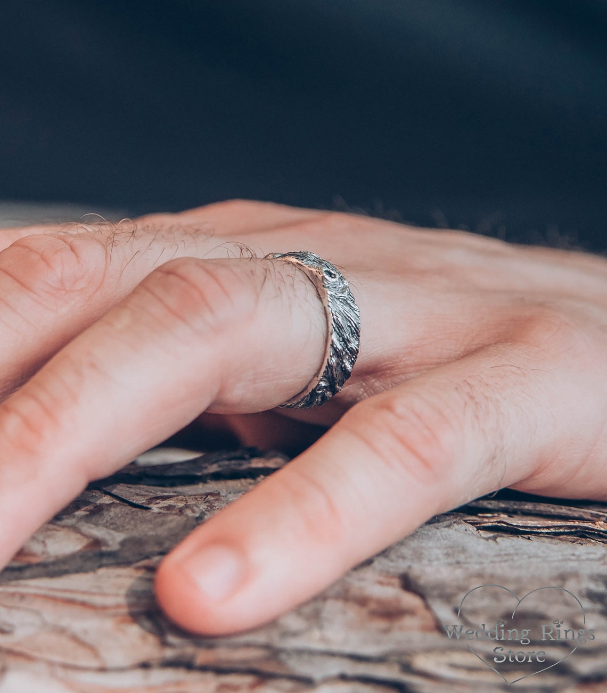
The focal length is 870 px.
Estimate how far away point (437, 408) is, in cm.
11.1
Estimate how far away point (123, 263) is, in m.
0.137
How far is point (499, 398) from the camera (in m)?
0.119
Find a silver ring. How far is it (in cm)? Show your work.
Position in the image: (336, 329)
Endpoints: (325, 260), (330, 397)
Apparent size = √((330 - 325)² + (397 - 260)²) = 137 px
Real size ≈ 2.0 cm
Distance = focal length · real size / apparent size = 870 · 2.0 / 137 = 12.7 cm
